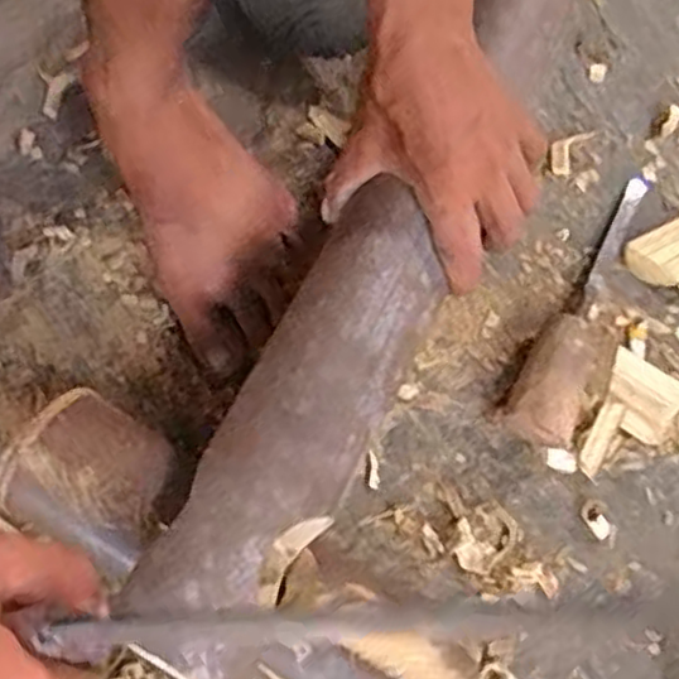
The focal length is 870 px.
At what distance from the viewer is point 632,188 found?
2.020ft

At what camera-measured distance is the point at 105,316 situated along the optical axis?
576mm

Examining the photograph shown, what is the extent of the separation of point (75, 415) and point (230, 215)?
0.152 metres

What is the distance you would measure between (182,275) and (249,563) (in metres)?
0.198

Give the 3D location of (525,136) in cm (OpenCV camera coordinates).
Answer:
(10.7, -11.7, 49.4)

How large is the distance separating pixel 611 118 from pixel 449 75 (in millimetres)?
230

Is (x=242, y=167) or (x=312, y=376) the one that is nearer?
(x=312, y=376)

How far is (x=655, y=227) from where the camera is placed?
604mm

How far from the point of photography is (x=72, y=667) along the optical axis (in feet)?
1.070

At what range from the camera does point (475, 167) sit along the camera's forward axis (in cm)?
48.3

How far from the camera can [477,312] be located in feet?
1.927

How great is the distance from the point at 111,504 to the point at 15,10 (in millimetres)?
363

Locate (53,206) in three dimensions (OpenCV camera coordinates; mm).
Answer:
(-196, -91, 592)

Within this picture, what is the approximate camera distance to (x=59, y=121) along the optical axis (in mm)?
599

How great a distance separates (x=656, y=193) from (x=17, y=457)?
18.06 inches

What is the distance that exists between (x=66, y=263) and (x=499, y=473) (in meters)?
0.316

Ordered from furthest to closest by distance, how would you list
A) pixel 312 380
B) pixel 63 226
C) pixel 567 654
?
pixel 63 226, pixel 567 654, pixel 312 380

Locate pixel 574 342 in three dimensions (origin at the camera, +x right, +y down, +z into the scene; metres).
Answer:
(0.146, 0.002, 0.542)

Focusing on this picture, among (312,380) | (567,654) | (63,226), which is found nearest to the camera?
(312,380)

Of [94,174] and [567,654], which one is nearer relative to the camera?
[567,654]

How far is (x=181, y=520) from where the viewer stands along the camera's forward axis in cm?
44.5

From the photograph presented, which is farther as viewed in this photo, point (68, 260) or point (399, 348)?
point (68, 260)

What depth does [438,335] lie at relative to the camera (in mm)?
581
